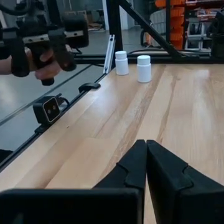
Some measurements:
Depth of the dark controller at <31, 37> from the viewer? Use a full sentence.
In this image, the depth of the dark controller at <31, 37> is roughly 32.3 centimetres.
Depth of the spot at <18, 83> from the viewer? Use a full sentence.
In this image, the depth of the spot at <18, 83> is roughly 318.1 centimetres.
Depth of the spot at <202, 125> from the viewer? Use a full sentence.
In this image, the depth of the spot at <202, 125> is roughly 36.4 centimetres.
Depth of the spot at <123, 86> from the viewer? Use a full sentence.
In this image, the depth of the spot at <123, 86> is roughly 57.8 centimetres.
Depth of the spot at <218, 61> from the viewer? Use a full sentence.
In this image, the depth of the spot at <218, 61> is roughly 65.6 centimetres.
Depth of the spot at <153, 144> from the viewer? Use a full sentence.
In this image, the depth of the spot at <153, 144> is roughly 9.6 centimetres.
